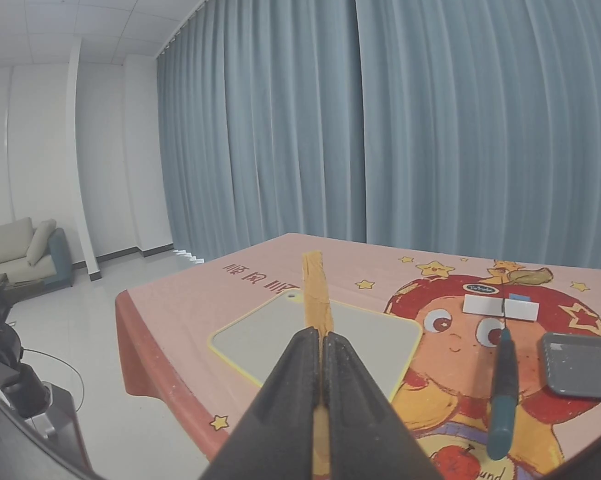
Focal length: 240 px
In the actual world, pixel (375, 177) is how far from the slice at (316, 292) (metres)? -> 1.07
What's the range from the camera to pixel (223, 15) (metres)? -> 1.52
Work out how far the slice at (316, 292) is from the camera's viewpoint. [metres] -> 0.11
